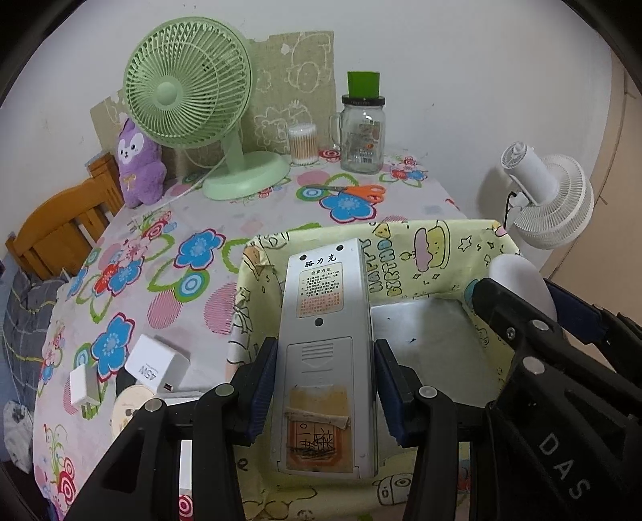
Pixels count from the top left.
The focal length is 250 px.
What is the distance between the camera and the floral tablecloth located at [200, 209]? (Unit: m) Return JSON.
Answer:
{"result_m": 0.373}
Checking: how far is the yellow cartoon-print box located at [433, 249] from my camera right now? (Unit: m) Return JSON.
Answer:
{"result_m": 0.170}
Can you tell how far the round disc located at [130, 406] is from the camera? (Unit: m) Return JSON.
Answer:
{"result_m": 0.157}
In this image, which is closer: the case located at [518, 280] or the green fan located at [189, 88]? Return JSON.
Answer:
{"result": "case"}
